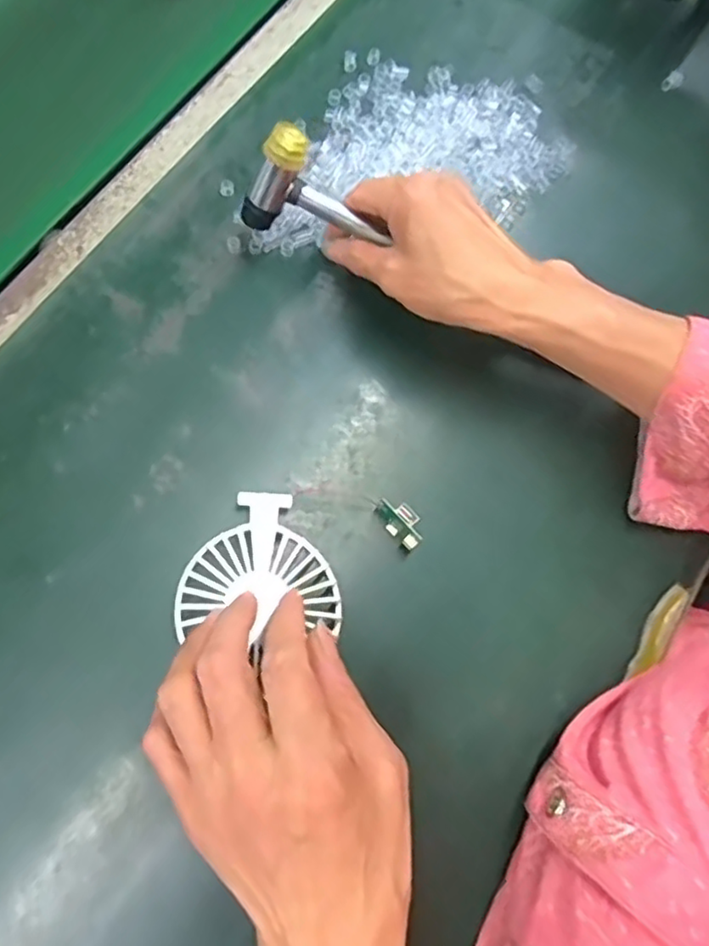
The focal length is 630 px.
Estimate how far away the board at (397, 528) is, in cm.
35.6
